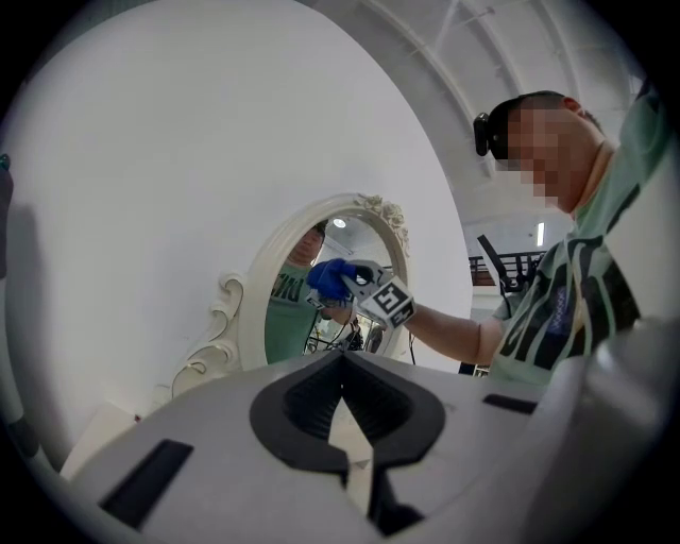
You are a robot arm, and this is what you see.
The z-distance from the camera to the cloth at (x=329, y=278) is 38 centimetres.
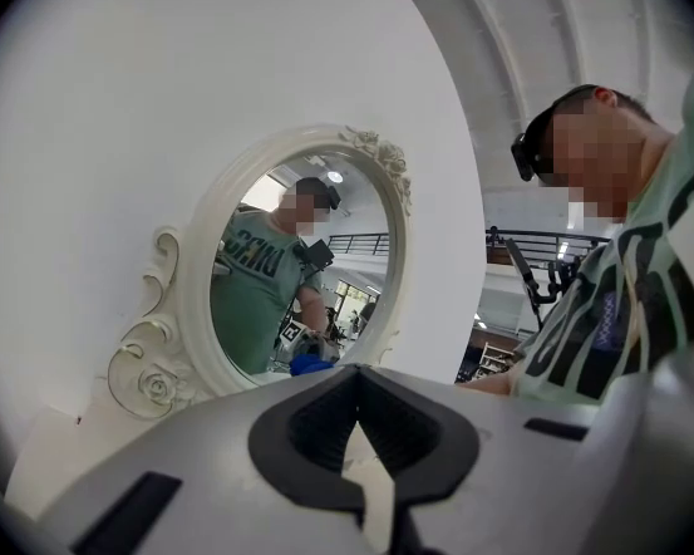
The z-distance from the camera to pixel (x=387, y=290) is 58 centimetres.
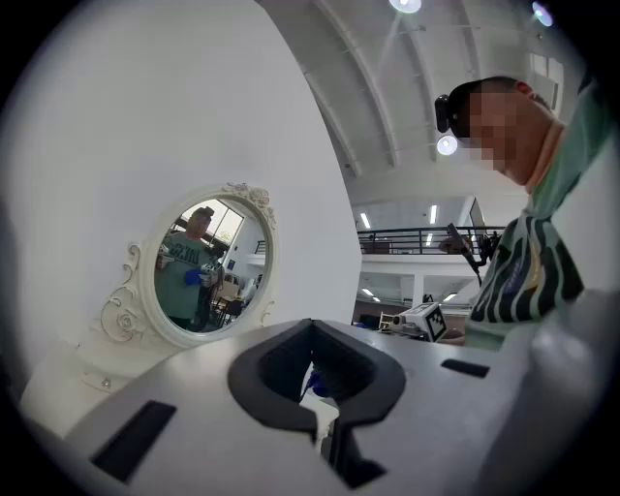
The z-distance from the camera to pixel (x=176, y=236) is 40 centimetres.
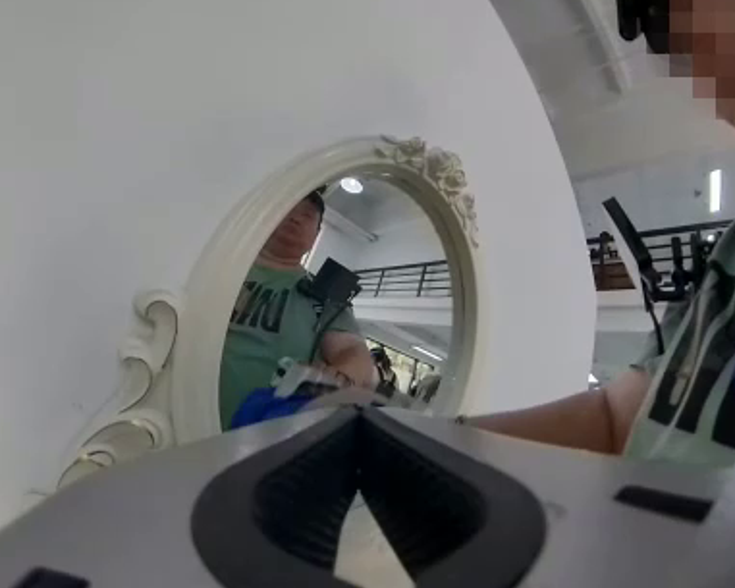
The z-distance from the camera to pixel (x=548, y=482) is 6 centimetres.
